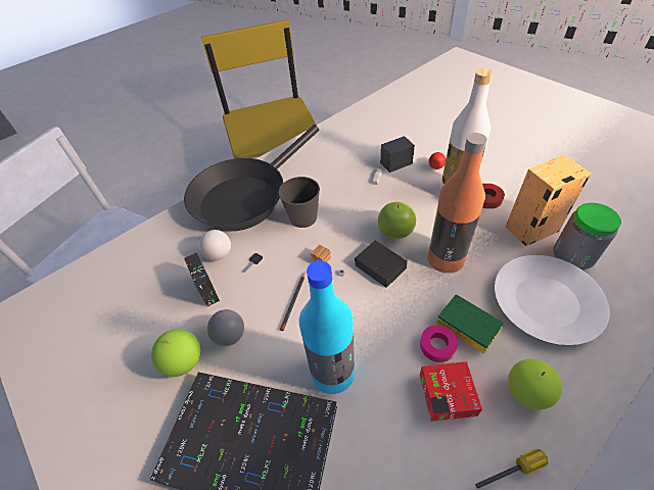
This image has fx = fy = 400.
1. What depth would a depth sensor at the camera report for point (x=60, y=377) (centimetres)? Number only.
73.8
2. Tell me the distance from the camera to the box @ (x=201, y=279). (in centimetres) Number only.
76.9
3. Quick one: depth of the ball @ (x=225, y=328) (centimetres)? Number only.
71.1
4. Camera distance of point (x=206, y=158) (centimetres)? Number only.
266.2
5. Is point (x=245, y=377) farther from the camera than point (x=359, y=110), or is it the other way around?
point (x=359, y=110)
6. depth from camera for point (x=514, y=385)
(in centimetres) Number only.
62.9
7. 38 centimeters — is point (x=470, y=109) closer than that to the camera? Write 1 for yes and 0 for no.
0
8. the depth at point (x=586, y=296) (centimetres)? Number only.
76.2
